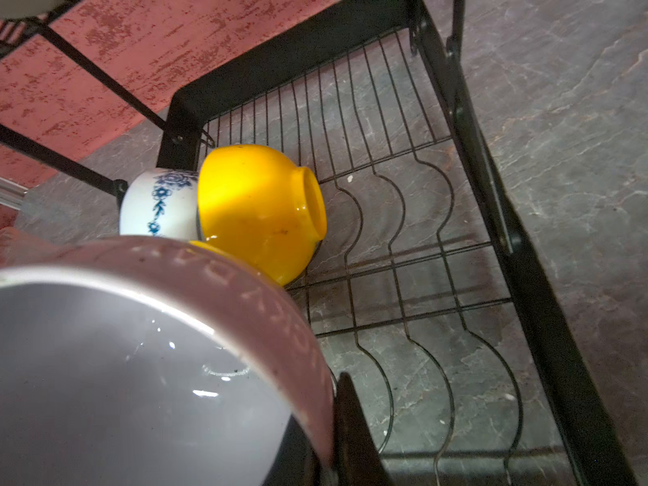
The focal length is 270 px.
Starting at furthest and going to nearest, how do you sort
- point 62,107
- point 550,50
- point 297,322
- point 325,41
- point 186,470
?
point 62,107
point 325,41
point 550,50
point 186,470
point 297,322

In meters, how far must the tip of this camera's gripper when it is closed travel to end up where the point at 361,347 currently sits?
0.13

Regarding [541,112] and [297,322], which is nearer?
[297,322]

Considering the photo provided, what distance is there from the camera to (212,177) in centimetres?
17.0

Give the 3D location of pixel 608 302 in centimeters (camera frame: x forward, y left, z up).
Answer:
(17.2, -17.7, -3.4)

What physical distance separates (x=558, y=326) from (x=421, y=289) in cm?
9.3

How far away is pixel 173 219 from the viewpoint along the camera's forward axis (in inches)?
7.21

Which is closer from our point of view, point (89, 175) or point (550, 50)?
point (89, 175)

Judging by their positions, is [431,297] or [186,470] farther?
[431,297]

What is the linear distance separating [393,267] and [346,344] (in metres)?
0.07

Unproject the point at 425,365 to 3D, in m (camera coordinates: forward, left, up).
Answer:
(0.197, -0.072, -0.081)

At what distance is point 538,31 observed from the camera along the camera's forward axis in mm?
250

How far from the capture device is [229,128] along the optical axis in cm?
35.3

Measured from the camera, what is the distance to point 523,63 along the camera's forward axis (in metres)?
0.24

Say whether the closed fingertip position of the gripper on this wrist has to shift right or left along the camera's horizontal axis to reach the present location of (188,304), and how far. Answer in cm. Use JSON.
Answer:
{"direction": "left", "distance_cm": 2.7}

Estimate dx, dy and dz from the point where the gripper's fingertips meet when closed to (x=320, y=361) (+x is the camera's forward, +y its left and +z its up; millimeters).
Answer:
(-16, -1, 16)

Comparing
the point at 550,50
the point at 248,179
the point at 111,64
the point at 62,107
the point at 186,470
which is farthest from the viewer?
the point at 62,107

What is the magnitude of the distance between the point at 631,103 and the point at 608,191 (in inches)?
2.82

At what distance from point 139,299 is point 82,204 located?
55.3 centimetres

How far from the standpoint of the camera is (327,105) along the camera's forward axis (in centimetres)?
31.8

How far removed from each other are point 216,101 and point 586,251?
0.39 m

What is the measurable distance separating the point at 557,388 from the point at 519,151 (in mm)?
166

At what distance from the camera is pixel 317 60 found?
12.02 inches

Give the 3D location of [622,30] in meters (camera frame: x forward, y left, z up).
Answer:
(0.222, -0.245, 0.163)

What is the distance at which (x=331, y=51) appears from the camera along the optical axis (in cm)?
29.9

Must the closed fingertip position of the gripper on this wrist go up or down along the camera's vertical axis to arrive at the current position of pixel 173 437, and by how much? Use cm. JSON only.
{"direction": "down", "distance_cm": 2.7}

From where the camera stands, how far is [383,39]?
0.960ft
